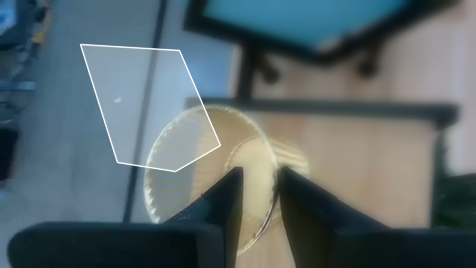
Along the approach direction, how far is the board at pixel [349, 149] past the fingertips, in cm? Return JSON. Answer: {"result_cm": 8.4}
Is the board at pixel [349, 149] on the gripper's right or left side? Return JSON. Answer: {"result": "right"}
